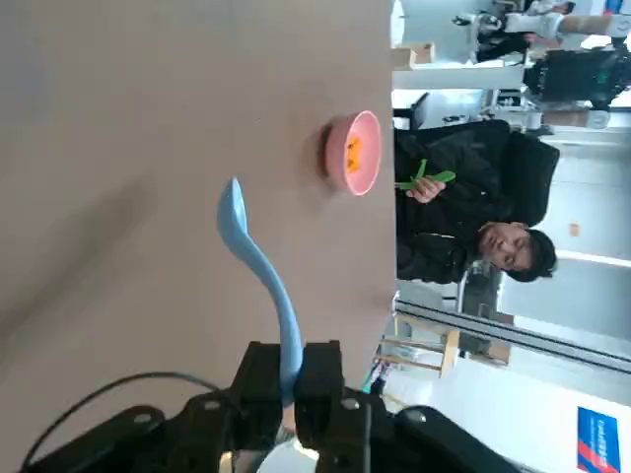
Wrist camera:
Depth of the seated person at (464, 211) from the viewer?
about 143.8 centimeters
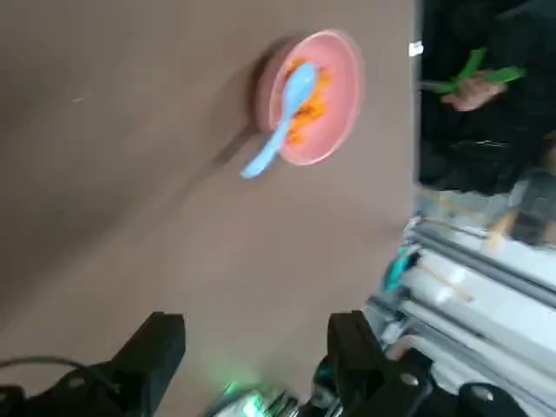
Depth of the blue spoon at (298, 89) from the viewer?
about 35.3 centimeters
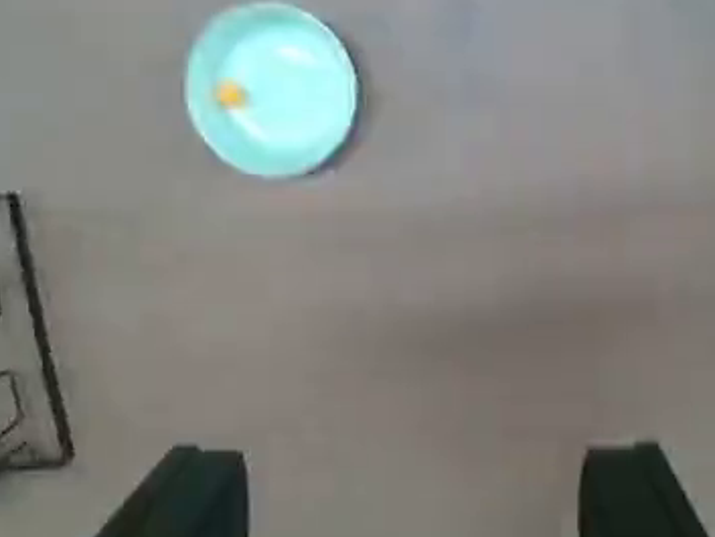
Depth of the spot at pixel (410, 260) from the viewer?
about 61.5 centimeters
